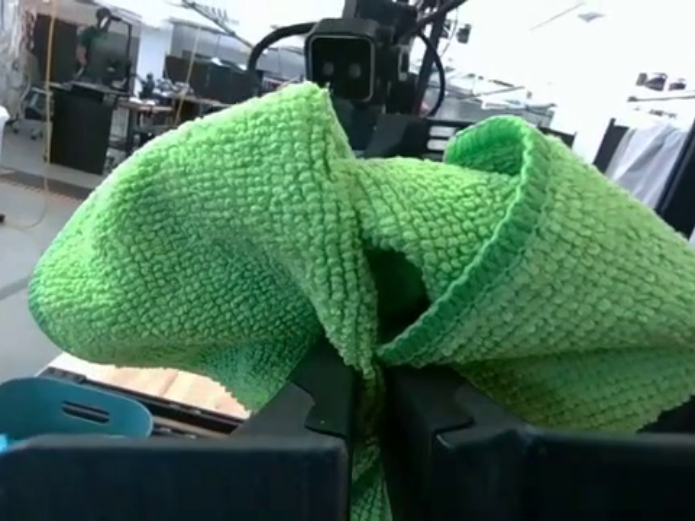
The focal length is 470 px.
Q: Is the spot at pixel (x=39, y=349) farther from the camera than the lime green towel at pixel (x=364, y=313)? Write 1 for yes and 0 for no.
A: 1
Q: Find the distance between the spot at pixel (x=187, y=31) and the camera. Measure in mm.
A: 5096
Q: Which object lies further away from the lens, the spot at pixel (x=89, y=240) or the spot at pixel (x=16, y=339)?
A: spot at pixel (x=16, y=339)
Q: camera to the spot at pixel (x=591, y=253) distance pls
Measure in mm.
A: 78
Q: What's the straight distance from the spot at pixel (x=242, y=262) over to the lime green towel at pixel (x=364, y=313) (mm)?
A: 26
